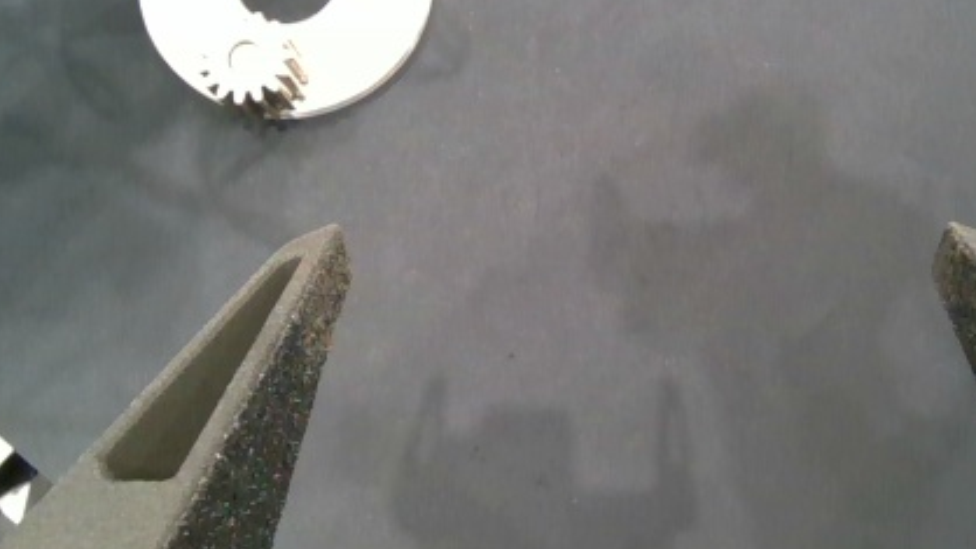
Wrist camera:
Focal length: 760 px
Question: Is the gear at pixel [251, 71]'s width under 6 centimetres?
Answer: Yes.

